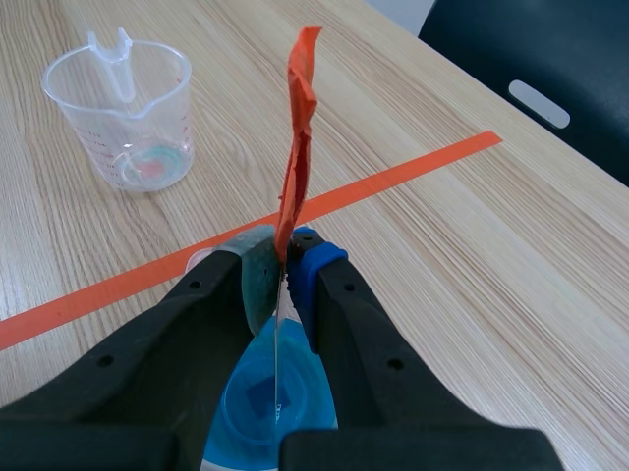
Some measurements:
The front-to-back separation from the point at (x=67, y=237) back to the point at (x=46, y=42) is 15 centimetres.
The front-to-back separation from the point at (x=311, y=422) back to the point at (x=602, y=294) is 8 centimetres.
The front-to-back separation from the point at (x=579, y=240) back to the point at (x=485, y=27) is 25 centimetres.
The distance between the lens and the point at (x=607, y=309) is 29 centimetres.
Straight-line distance, the point at (x=579, y=240) to the point at (x=602, y=294): 5 centimetres.
